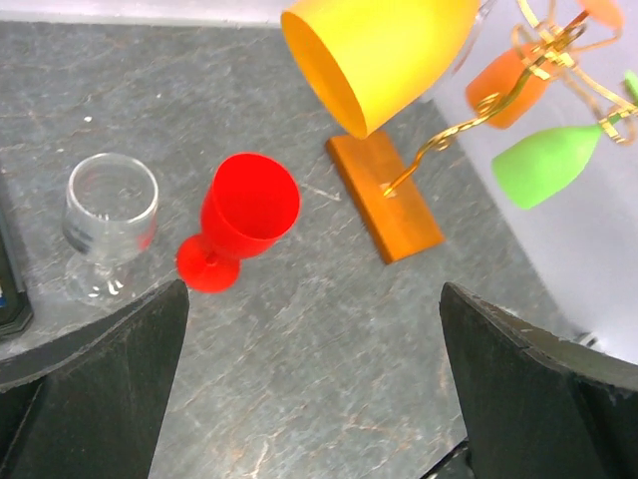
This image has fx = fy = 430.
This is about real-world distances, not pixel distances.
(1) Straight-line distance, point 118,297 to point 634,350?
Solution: ~81.7 centimetres.
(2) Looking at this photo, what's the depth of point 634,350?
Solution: ~73.4 centimetres.
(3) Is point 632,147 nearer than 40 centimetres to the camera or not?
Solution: No.
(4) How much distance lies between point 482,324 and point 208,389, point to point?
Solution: ~39.5 centimetres.
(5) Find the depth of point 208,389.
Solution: ~44.7 centimetres.
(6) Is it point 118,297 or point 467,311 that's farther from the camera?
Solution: Point 118,297.
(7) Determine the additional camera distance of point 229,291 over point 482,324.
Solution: ~39.3 centimetres.
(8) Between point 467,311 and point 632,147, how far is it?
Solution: ~72.1 centimetres.
